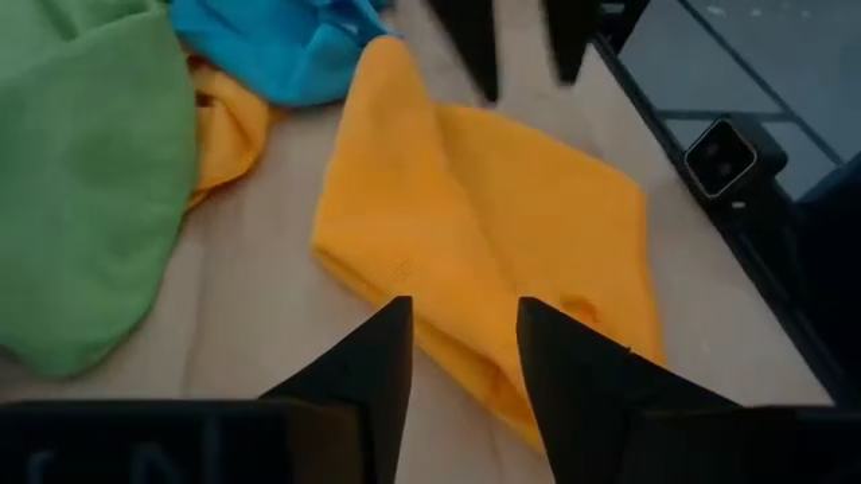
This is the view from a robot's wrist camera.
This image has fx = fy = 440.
<question>Where is the orange towel at [234, 114] relative to the green towel at [97, 93] in the image, left or right?
[a] right [b] left</question>
<answer>a</answer>
<question>Which vertical direction in the image takes the gripper away from the orange towel at [234, 114], down or up?
[a] down [b] up</question>
<answer>a</answer>
<question>would the gripper's fingertips end up short of the green towel at [97, 93] after going 84 mm forward?
[a] No [b] Yes</question>
<answer>b</answer>
